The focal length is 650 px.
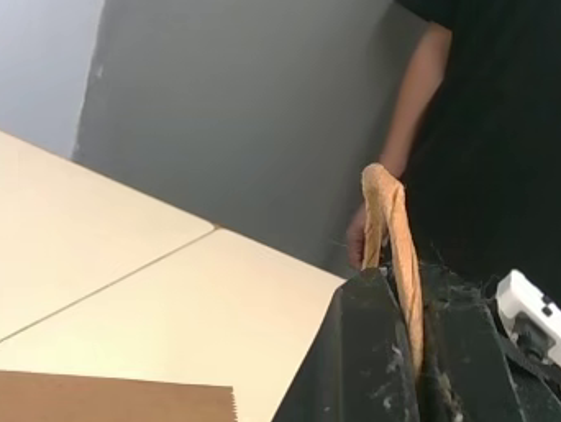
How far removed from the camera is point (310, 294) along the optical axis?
1.899ft

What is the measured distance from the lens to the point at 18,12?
0.83 meters

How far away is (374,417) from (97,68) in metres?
0.98

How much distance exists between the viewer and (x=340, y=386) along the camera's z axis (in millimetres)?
63

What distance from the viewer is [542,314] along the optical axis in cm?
28.9

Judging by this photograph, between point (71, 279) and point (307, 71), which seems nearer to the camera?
point (71, 279)

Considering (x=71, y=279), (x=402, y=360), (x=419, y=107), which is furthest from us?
(x=419, y=107)

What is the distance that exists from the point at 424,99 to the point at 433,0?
131 millimetres

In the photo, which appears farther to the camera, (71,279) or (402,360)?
(71,279)

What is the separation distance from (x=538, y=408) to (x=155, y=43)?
947 mm

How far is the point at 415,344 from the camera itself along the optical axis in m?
0.07

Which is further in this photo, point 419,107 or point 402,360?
point 419,107

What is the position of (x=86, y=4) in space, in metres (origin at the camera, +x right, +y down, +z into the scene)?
(-0.264, -0.283, 0.919)

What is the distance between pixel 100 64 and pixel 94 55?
0.02m

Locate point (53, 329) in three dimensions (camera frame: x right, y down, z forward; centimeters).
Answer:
(-14.4, 7.6, 42.4)

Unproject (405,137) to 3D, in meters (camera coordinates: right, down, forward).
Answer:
(0.176, -0.103, 0.897)

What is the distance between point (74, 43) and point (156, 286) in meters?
0.55

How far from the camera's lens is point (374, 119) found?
92.9 centimetres

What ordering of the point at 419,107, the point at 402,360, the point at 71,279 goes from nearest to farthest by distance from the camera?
the point at 402,360
the point at 71,279
the point at 419,107

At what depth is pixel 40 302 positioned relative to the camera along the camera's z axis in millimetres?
447

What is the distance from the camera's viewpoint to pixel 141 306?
477mm

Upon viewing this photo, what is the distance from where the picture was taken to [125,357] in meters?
0.42
